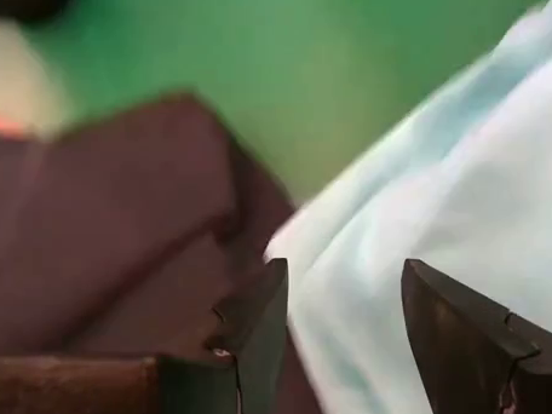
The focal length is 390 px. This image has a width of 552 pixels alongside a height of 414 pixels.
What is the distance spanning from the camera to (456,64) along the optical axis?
19.7cm

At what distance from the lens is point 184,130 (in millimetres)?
212

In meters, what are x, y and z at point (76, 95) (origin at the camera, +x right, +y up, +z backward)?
(-0.140, 0.079, -0.284)

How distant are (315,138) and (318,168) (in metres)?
0.018

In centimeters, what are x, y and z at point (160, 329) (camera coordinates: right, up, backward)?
(-5.2, -5.6, -18.0)

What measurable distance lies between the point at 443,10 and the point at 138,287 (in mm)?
216

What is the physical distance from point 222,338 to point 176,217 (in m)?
0.137

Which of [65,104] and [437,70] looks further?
[65,104]

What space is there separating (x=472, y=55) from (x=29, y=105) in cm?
30.0

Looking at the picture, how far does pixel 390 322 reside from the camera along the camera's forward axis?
14.5 centimetres

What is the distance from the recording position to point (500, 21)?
0.197 m

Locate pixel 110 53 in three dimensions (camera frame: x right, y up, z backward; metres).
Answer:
(-0.119, 0.110, -0.288)

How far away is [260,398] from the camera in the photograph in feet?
0.246

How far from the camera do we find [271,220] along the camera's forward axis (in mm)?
193

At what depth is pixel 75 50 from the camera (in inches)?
11.94

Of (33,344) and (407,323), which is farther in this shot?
(33,344)

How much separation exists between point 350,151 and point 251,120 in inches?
2.48

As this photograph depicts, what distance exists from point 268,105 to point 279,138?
24 mm

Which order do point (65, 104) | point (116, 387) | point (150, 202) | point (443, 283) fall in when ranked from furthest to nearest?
point (65, 104) > point (150, 202) > point (443, 283) > point (116, 387)

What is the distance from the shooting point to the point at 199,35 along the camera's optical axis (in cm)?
26.5

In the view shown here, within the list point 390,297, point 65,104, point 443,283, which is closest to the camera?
point 443,283

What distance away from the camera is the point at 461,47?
0.653 ft

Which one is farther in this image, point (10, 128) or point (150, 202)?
point (10, 128)
